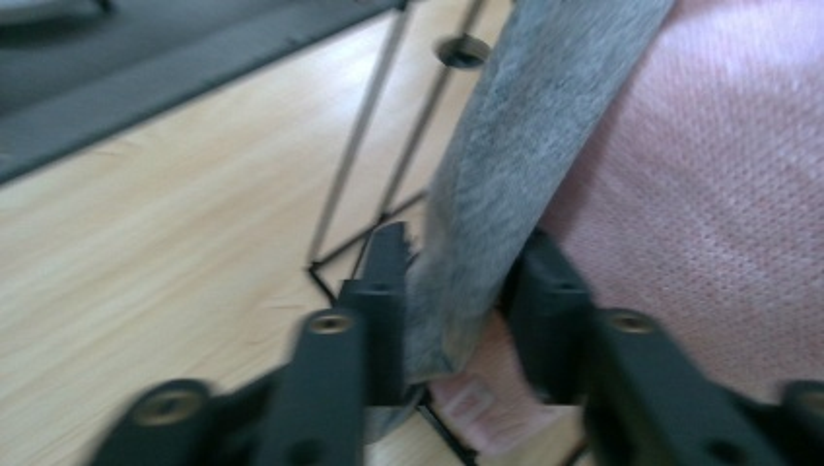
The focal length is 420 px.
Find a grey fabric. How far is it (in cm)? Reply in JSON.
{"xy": [570, 47], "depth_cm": 8.1}
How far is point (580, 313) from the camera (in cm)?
7.7
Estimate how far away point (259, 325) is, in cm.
21.8
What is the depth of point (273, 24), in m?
1.39
